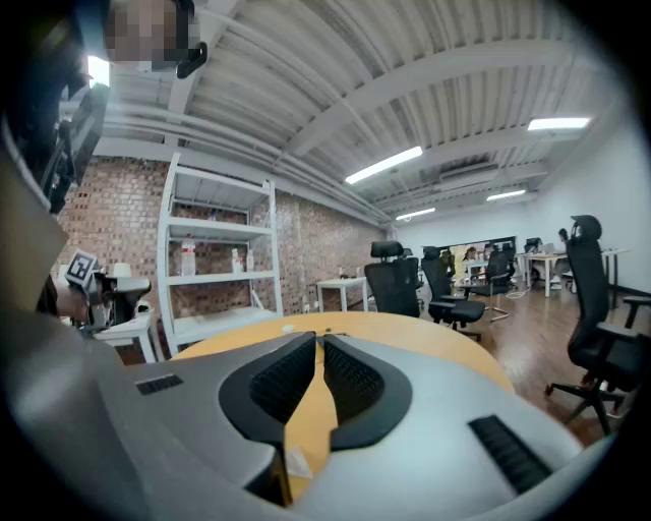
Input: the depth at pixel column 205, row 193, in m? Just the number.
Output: 1.146
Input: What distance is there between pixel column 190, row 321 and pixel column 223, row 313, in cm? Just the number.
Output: 32.5
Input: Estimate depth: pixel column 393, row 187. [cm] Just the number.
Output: 327.9
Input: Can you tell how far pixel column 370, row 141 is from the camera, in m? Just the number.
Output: 1.913
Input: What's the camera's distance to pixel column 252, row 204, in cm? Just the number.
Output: 154.8
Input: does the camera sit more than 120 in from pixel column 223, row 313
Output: no
